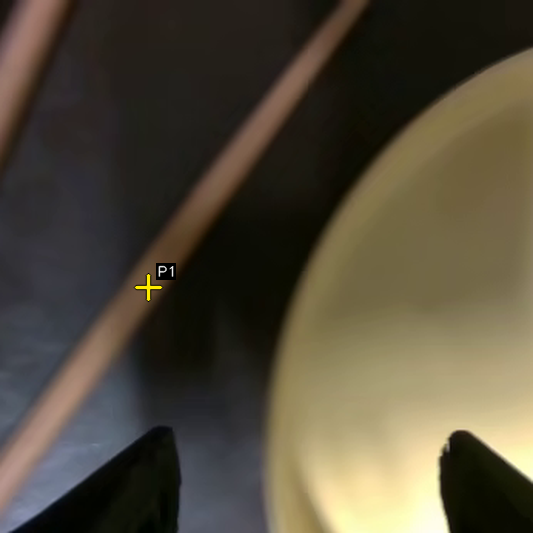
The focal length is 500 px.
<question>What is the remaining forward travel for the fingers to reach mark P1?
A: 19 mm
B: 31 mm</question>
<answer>B: 31 mm</answer>
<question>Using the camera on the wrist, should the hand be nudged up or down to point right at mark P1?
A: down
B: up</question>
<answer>B: up</answer>
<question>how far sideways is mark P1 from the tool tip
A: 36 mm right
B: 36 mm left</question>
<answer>B: 36 mm left</answer>
